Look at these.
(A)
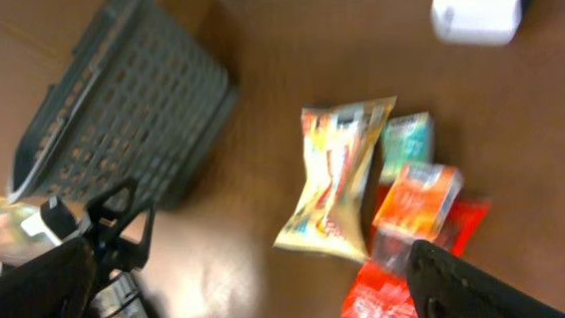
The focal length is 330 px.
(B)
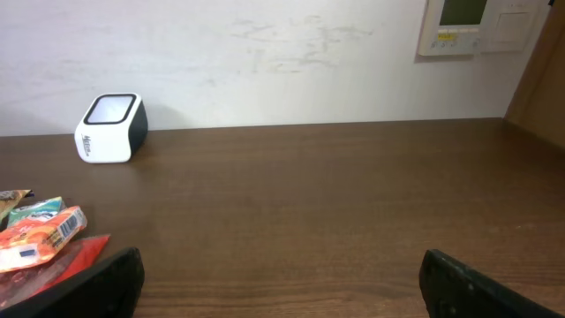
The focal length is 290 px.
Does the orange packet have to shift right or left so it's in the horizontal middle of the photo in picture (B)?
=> right
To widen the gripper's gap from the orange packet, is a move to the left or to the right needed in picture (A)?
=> left
